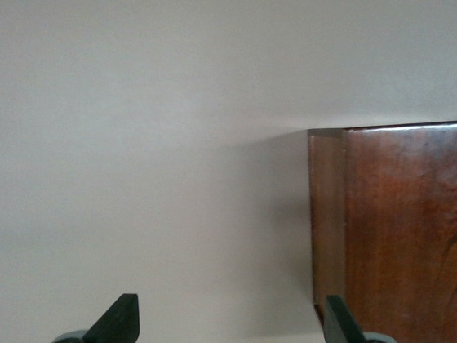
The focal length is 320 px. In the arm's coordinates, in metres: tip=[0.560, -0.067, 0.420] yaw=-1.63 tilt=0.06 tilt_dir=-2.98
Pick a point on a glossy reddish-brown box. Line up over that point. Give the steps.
Glossy reddish-brown box: at (410, 198)
Going straight down, the gripper lands at: (242, 191)
Offset right in the picture ≈ 0.204 m
Offset up in the picture ≈ 0.018 m (as if seen from straight overhead; perspective puts the point's pixel below the landing spot)
Picture right, in the arm's axes = (cos(yaw), sin(yaw)) = (cos(-1.63), sin(-1.63)) = (-0.059, -0.998)
Picture up, in the arm's axes = (-sin(yaw), cos(yaw)) = (0.998, -0.059)
Move = offset right · picture right + offset up · picture up = 0.204 · (-0.059, -0.998) + 0.018 · (0.998, -0.059) = (0.006, -0.205) m
New position = tip + move = (0.560, -0.067) + (0.006, -0.205) = (0.566, -0.272) m
Length of the move = √(0.006² + (-0.205)²) = 0.205 m
Already lined up (within 0.02 m)? 0.205 ≥ 0.02, so no
